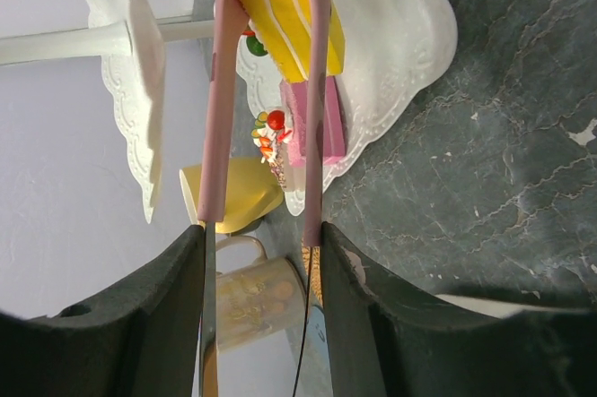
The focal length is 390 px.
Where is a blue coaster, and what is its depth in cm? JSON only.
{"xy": [316, 338], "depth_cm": 46.6}
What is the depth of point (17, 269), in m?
0.571
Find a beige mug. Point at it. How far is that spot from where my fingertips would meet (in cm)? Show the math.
Where the fingertips would meet: pixel (263, 231), depth ≈ 14.9 cm
Beige mug: pixel (260, 291), depth ≈ 44.3 cm
Ahead = object depth - fingertip depth = 44.3 - 14.9 = 29.4 cm
Right of the fingertips ≈ -0.7 cm
Down from the fingertips ≈ 10.5 cm
Total distance = √(ahead² + right² + down²) = √(29.4² + (-0.7)² + 10.5²) = 31.2 cm
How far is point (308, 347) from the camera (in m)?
0.509
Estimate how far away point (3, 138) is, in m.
0.590
